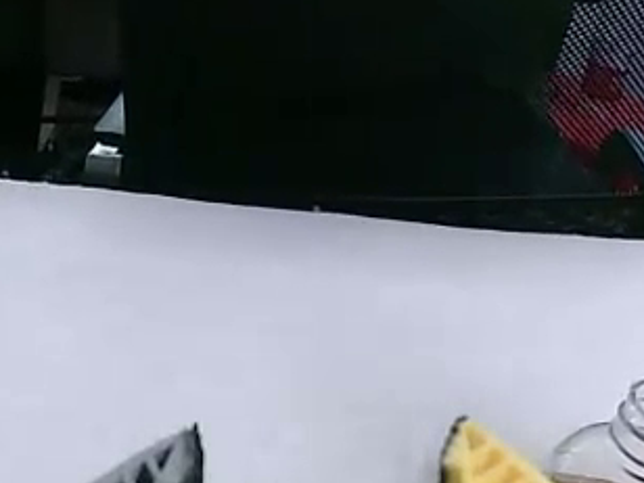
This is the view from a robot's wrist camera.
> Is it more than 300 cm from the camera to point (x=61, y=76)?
No
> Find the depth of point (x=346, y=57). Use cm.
62.9 cm
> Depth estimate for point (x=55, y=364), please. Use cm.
36.7 cm
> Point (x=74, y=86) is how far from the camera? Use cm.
182.3 cm
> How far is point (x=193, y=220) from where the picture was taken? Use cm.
47.0 cm
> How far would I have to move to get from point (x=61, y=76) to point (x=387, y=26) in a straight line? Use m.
1.339 m
